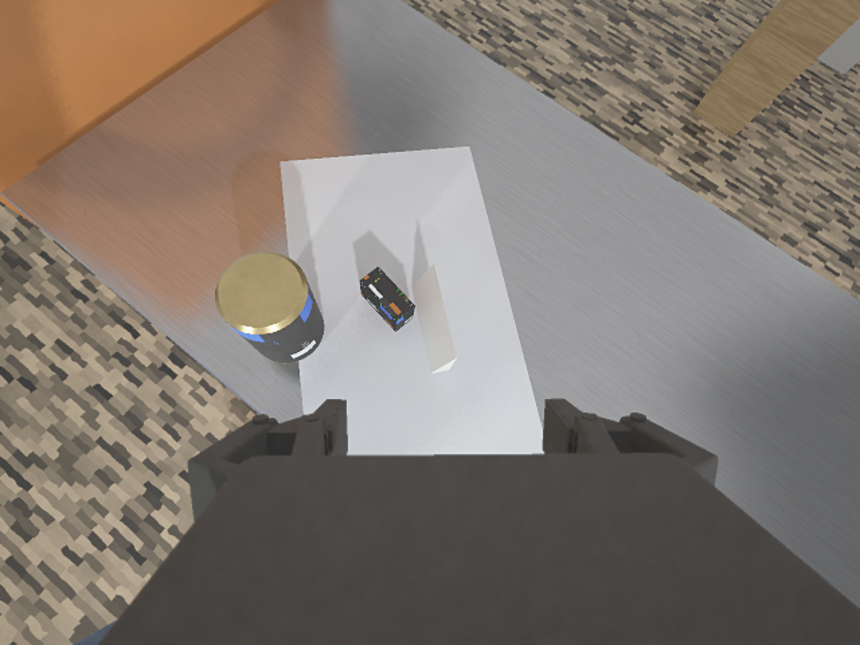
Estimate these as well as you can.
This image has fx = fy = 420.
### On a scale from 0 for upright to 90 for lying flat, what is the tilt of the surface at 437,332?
21°.

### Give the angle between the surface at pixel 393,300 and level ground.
0°.

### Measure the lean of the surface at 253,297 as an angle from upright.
90°.

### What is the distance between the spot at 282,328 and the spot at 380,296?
116 millimetres.

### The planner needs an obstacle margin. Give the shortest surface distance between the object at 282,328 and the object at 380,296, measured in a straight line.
48 millimetres.

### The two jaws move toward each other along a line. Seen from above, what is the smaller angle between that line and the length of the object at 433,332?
78°.

